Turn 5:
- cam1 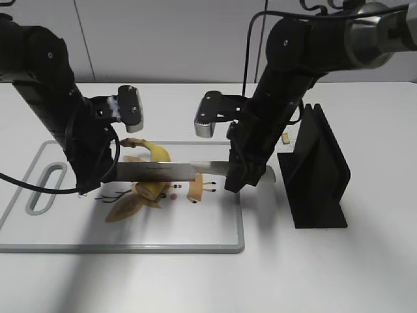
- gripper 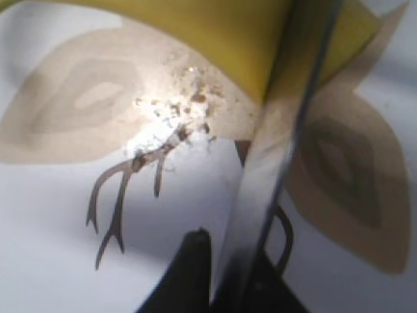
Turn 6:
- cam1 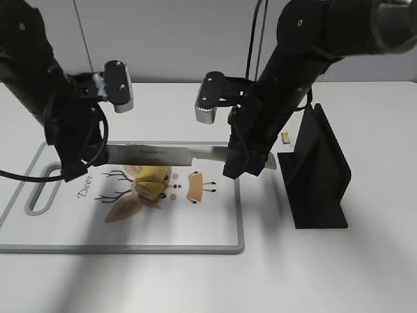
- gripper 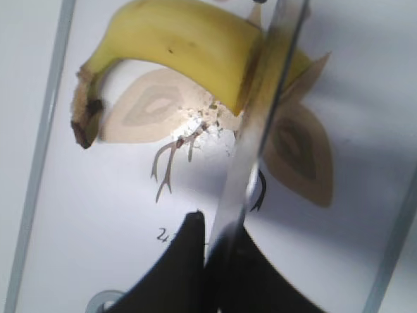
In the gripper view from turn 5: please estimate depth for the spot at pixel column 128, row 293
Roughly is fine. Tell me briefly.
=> Approximately 16 cm.
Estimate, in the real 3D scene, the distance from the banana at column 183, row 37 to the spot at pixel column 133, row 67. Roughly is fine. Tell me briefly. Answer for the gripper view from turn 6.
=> It comes to 5 cm.
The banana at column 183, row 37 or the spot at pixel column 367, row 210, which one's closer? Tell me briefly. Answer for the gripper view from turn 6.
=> The banana at column 183, row 37 is closer.
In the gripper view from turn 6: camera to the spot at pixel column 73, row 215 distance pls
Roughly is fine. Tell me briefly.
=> The spot at pixel column 73, row 215 sits about 22 cm away.
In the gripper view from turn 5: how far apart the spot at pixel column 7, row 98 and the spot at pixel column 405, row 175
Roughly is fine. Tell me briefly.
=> It comes to 13 cm.
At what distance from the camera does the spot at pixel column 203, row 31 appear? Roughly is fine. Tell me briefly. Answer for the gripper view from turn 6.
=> Close to 16 cm.
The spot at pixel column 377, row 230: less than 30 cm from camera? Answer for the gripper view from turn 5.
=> Yes
